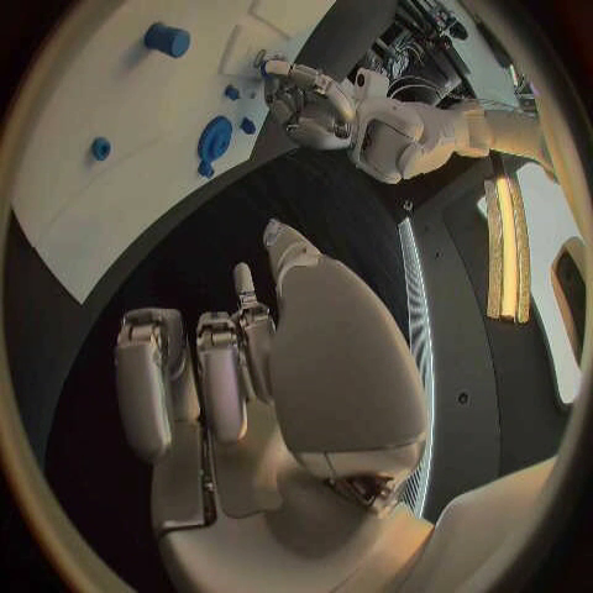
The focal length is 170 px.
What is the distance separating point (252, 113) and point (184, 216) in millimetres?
201

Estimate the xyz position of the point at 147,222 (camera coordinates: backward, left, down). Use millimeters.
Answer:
(-174, 205, -84)

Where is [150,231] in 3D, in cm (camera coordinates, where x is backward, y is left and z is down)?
(-19.5, 22.1, -8.1)

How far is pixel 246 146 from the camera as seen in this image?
293 millimetres

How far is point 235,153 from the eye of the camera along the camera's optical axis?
276 millimetres

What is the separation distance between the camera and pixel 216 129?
16.8 centimetres

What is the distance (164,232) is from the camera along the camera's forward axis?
23.9 cm

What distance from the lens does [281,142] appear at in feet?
1.448

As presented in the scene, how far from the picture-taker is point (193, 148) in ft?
0.557

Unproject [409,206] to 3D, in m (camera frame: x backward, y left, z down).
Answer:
(-2.313, -2.051, -1.257)

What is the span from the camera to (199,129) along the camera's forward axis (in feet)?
0.505

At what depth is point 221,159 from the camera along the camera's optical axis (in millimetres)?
251

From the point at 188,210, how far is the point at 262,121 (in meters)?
0.208

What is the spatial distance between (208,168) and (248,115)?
0.354 ft

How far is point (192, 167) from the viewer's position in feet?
0.637
